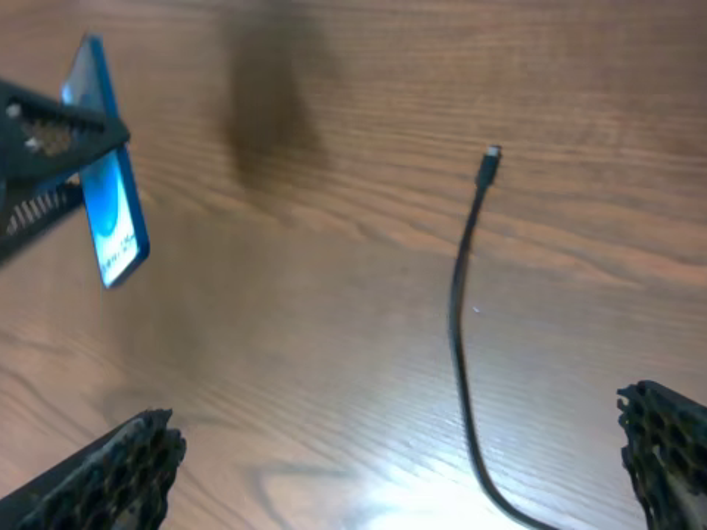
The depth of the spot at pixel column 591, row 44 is 12.6 inches.
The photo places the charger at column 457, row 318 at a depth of 13.6 inches.
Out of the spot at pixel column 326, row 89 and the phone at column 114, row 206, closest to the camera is the phone at column 114, row 206.
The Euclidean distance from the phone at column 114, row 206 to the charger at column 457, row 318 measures 9.5 inches.
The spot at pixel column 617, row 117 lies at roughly 12.1 inches from the camera.
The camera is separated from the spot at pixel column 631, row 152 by 11.9 inches.
